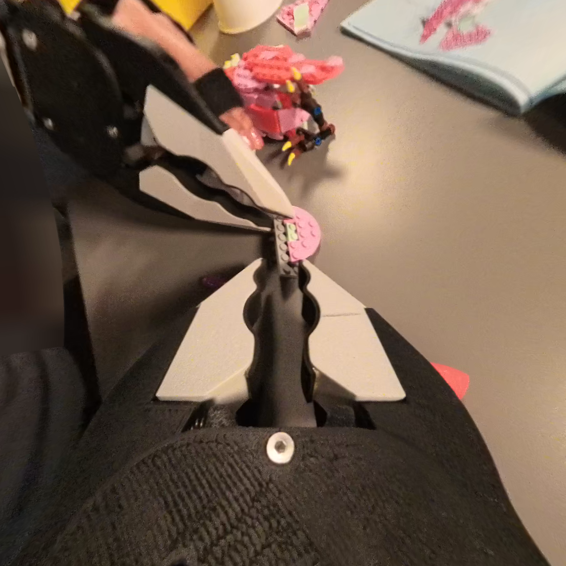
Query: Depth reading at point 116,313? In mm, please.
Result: 199
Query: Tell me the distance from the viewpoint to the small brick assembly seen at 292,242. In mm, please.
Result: 154
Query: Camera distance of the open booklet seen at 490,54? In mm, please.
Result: 163
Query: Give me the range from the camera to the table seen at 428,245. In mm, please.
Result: 144
